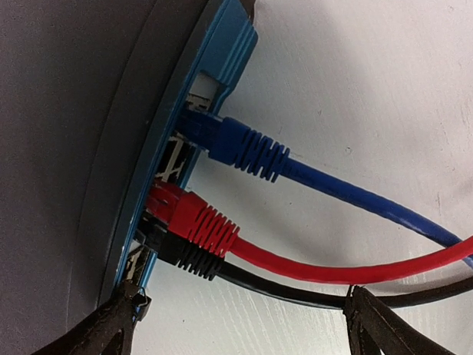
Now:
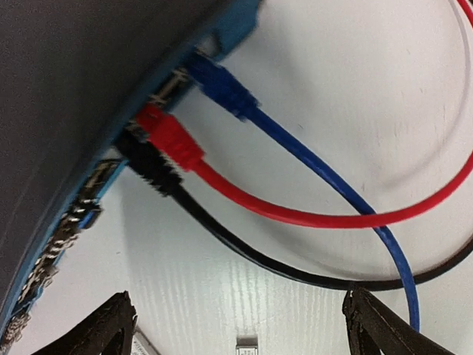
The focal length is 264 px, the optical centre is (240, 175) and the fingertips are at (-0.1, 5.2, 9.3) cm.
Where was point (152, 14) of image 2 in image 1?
[115, 85]
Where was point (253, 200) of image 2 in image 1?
[309, 269]
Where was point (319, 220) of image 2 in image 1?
[394, 269]
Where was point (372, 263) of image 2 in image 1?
[453, 267]
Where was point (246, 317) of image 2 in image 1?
out of view
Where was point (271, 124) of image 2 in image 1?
[311, 173]
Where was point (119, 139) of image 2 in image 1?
[139, 232]
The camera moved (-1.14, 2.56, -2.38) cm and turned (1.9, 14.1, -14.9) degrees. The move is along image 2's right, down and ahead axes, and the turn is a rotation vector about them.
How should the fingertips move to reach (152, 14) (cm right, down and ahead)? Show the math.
Match in image 1: (115, 85)
Lens distortion: large, but it mostly cancels out here
Corrected for the turn = (115, 85) rotated by (-1.9, -14.1, 14.9) degrees = (59, 40)
Parallax in x = 59 - 152 = -93 px
Pixels from centre = 59 - 240 = -181 px
Depth = (focal length * move right - pixels from centre * move ahead) / parallax = (264 * (-1.14) - (-181) * (-2.38)) / (-93) = (-300.96 - 430.78) / (-93) = -731.74 / (-93) = 7.9 cm
Right of the camera: about -3.1 cm
Down from the camera: about -5.7 cm
Offset = (right, down, depth) - fingertips = (-3.1, -5.7, 7.9) - (-0.1, 5.2, 9.3) = (-3.0, -10.9, -1.4) cm
Between the fingers? no
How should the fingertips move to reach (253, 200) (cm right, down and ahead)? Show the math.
Match in image 1: (309, 269)
Lens distortion: small
Corrected for the turn = (309, 269) rotated by (-1.9, -14.1, 14.9) degrees = (217, 283)
Parallax in y = 283 - 200 = 83 px
Pixels from centre = 283 - 175 = 108 px
Depth = (focal length * move down - pixels from centre * move ahead) / parallax = (264 * 2.56 - 108 * (-2.38)) / 83 = (675.84 - (-257.04)) / 83 = 932.88 / 83 = 11.2 cm
Right of the camera = (x - centre x) * depth / focal length = (253 - 240) * 11.2 / 264 = 0.6 cm
Down from the camera = (y - centre y) * depth / focal length = (200 - 175) * 11.2 / 264 = 1.1 cm
Offset = (right, down, depth) - fingertips = (0.6, 1.1, 11.2) - (-0.1, 5.2, 9.3) = (0.7, -4.1, 1.9) cm
Between the fingers? no
